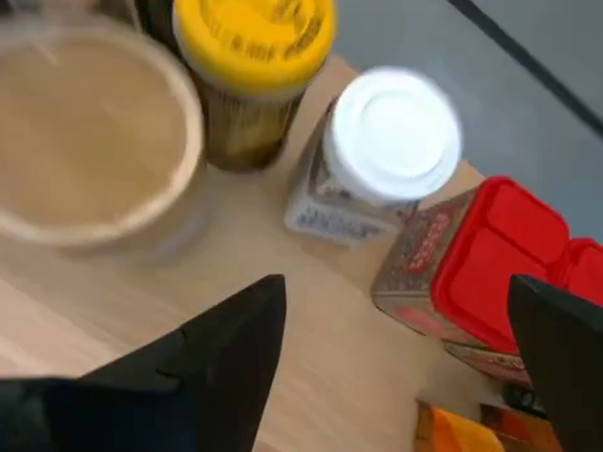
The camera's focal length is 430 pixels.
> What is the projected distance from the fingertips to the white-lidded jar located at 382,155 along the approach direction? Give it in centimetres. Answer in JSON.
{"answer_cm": 4.0}
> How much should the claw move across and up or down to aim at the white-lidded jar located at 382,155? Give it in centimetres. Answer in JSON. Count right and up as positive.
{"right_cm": -0.4, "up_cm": 2.9}
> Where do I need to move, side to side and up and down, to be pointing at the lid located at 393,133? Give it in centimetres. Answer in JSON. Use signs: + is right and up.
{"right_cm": 0.0, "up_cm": 3.5}
